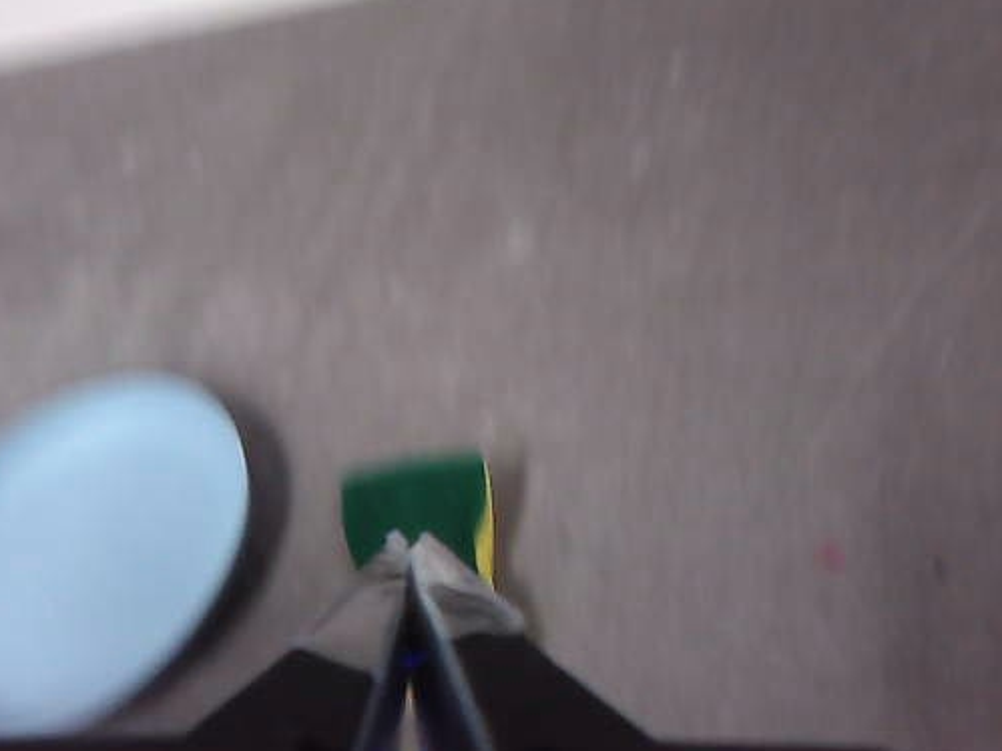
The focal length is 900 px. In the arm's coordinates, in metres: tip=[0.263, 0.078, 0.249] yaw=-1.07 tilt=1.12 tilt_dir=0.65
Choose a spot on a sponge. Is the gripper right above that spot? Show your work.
Sponge: pixel (420, 507)
Going straight down, the gripper lands: below the picture
Gap right in the picture ≈ -0.053 m
Gap up in the picture ≈ 0.150 m
Picture right, in the arm's axes = (cos(yaw), sin(yaw)) = (cos(-1.07), sin(-1.07)) = (0.480, -0.877)
Picture up, in the arm's axes = (-sin(yaw), cos(yaw)) = (0.877, 0.480)
Move = gap right × picture right + gap up × picture up = -0.053 × (0.480, -0.877) + 0.150 × (0.877, 0.480) = (0.106, 0.118) m
Goal = tip + move = (0.263, 0.078) + (0.106, 0.118) = (0.369, 0.196) m
Distance to move = √(0.106² + 0.118²) = 0.159 m
Lined up (within 0.02 m)? 0.159 ≥ 0.02, so no
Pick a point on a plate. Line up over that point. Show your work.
Plate: pixel (69, 551)
Going straight down, the gripper lands: below the picture
Gap right in the picture ≈ -0.257 m
Gap up in the picture ≈ 0.185 m
Picture right, in the arm's axes = (cos(yaw), sin(yaw)) = (cos(-1.07), sin(-1.07)) = (0.480, -0.877)
Picture up, in the arm's axes = (-sin(yaw), cos(yaw)) = (0.877, 0.480)
Move = gap right × picture right + gap up × picture up = -0.257 × (0.480, -0.877) + 0.185 × (0.877, 0.480) = (0.039, 0.314) m
Goal = tip + move = (0.263, 0.078) + (0.039, 0.314) = (0.302, 0.392) m
Distance to move = √(0.039² + 0.314²) = 0.316 m
Already lined up (within 0.02 m)? 0.316 ≥ 0.02, so no
